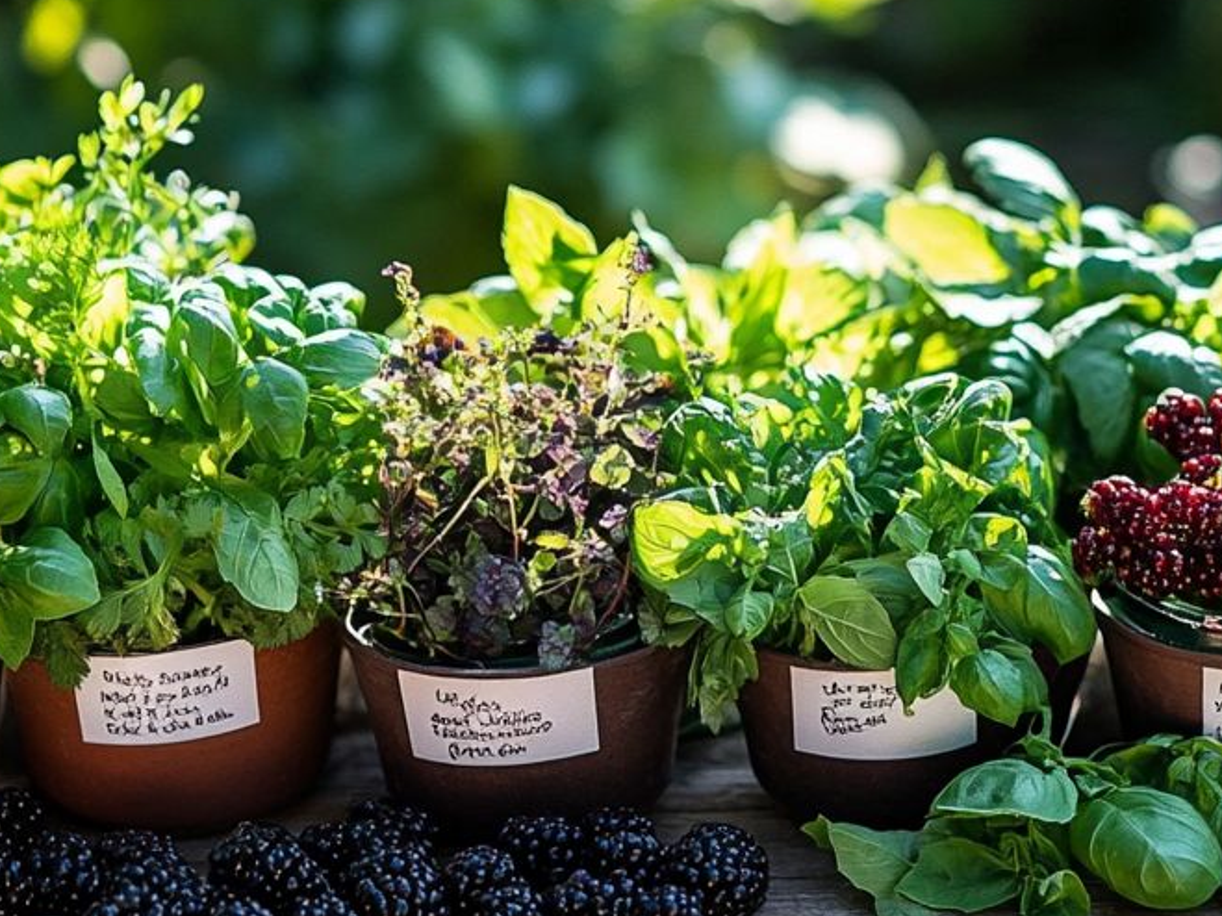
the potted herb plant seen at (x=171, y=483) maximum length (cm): 22.2
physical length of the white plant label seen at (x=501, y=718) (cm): 5.9
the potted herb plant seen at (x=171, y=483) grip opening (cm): 10.1
